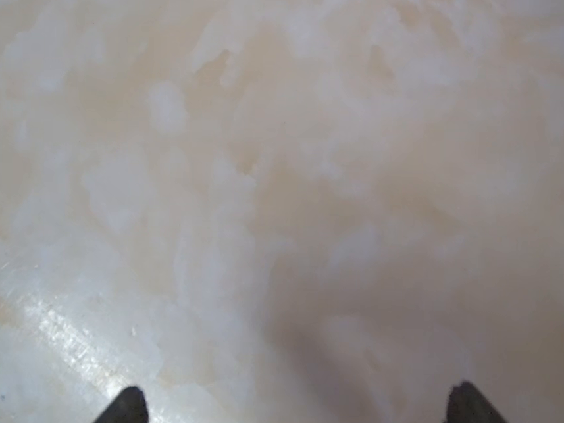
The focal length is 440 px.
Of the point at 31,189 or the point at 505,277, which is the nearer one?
the point at 505,277

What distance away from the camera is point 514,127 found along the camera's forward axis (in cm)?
13.3

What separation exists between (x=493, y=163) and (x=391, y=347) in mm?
61

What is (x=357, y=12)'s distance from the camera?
141 millimetres

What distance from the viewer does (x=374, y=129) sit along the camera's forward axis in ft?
0.46

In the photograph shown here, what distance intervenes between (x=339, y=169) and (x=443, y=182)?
0.105ft

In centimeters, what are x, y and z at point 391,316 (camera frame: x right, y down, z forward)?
(3.3, 2.9, 13.7)

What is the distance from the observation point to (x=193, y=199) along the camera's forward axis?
0.15m

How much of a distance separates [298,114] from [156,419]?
100mm

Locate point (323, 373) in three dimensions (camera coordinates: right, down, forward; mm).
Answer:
(13, 45, 139)

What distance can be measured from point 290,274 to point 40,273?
0.09 meters

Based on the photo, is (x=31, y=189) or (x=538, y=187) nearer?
(x=538, y=187)

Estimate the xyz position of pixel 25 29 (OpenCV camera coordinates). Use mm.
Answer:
(-94, -63, 159)

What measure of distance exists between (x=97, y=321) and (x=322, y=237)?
0.08 meters

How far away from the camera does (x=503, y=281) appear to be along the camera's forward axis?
0.13 metres

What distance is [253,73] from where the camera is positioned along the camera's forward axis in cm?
14.5

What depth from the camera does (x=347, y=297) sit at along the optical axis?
139mm

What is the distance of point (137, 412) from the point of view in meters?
0.10

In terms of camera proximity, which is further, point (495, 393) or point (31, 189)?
point (31, 189)

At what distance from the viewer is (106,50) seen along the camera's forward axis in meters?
0.15

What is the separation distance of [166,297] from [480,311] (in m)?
0.10
